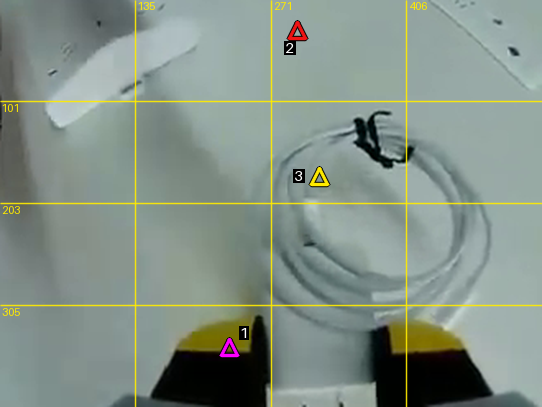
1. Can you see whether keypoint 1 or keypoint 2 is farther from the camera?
keypoint 2
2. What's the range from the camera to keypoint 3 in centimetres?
approximately 15.9 centimeters
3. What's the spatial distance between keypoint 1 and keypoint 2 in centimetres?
approximately 18.0 centimeters
